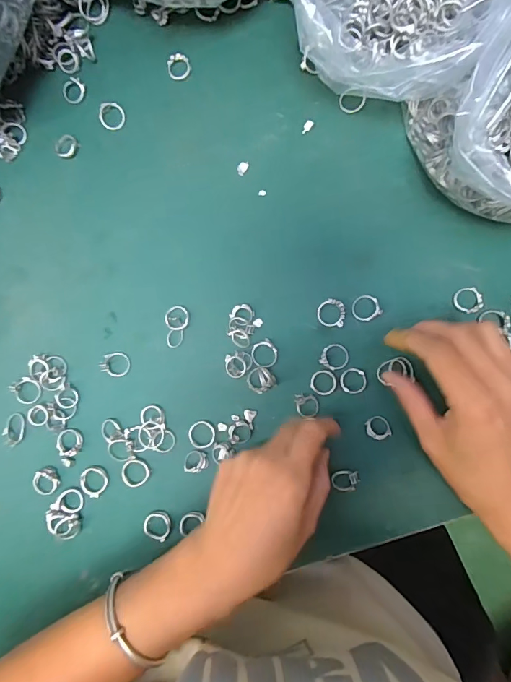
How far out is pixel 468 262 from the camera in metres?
0.32

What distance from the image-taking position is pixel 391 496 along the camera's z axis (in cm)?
31.4

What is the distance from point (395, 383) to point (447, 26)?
0.840 ft

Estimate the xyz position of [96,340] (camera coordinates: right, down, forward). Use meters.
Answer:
(-0.137, 0.000, 0.349)

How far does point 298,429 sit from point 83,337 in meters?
0.20

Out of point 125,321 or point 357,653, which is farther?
point 125,321

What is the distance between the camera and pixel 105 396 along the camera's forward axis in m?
0.34

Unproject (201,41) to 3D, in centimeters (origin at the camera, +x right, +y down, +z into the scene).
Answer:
(-4.7, -26.0, 35.3)

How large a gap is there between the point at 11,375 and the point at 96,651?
0.22 meters

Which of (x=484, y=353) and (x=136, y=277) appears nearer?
(x=484, y=353)

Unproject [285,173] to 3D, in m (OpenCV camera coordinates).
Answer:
(0.025, -0.141, 0.339)

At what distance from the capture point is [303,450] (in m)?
0.25

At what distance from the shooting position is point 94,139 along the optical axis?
1.175ft

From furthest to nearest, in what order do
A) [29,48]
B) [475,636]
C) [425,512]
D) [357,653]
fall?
[475,636] → [29,48] → [425,512] → [357,653]

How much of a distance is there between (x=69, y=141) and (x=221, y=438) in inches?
11.47

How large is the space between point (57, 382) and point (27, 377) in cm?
2.8

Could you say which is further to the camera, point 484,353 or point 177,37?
point 177,37

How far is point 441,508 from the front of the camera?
305mm

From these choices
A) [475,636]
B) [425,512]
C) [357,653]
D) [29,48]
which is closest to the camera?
[357,653]

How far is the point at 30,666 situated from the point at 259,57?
1.550 feet

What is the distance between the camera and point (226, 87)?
0.35 m

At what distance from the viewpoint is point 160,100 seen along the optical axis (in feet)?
1.16

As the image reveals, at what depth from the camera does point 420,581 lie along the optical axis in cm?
47.8
